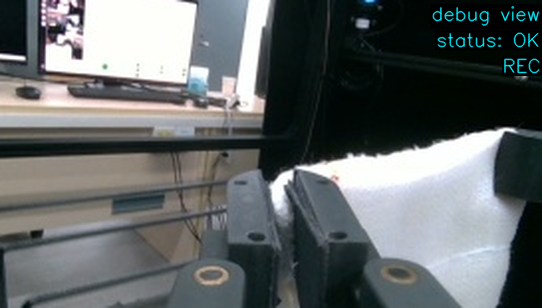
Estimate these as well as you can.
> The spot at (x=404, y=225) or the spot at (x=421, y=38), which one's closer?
The spot at (x=404, y=225)
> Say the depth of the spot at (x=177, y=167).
164.6 cm
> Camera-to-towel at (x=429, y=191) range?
16.2 cm
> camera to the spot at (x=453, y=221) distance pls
17.1 cm
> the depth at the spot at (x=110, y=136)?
139.1 cm
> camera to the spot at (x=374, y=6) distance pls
144.4 cm
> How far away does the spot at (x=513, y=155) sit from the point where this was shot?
16.6 cm
